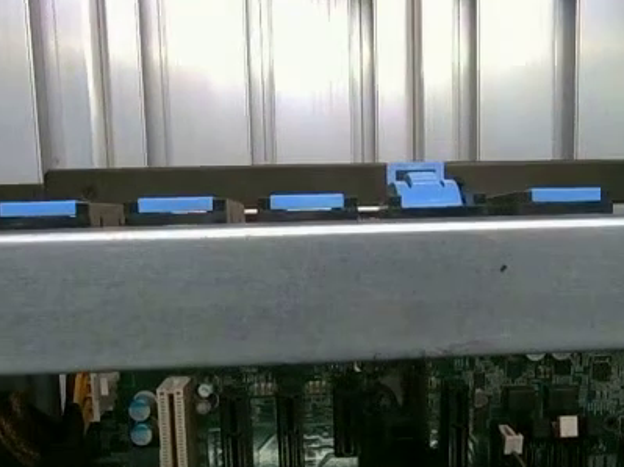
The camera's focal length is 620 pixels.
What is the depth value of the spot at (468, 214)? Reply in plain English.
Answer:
Its depth is about 9.2 cm.
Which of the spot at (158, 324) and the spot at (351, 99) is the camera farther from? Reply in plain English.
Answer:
My answer is the spot at (351, 99).
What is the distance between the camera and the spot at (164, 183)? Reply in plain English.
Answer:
Somewhere near 23.9 cm.
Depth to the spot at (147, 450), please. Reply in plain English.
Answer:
23.0 cm, roughly.
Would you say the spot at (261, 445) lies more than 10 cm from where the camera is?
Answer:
yep
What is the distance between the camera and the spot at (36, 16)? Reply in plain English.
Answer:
Somewhere near 24.3 cm.
